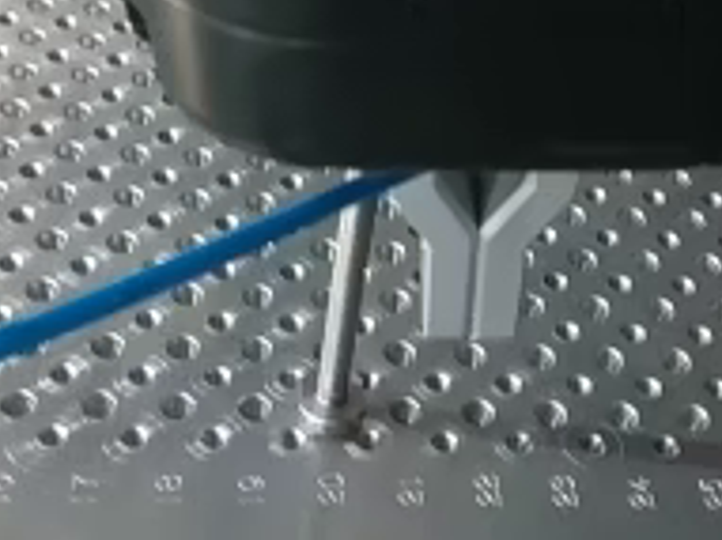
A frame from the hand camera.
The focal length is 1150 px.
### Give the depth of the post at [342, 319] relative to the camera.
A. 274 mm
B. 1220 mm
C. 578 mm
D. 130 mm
A

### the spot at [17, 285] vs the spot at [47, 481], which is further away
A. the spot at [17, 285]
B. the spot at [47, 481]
A

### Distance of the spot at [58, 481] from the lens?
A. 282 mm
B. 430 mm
A

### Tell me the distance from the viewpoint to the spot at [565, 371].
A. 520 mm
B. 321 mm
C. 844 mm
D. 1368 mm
B

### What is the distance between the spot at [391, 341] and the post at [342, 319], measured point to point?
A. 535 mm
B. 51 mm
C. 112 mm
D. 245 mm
B

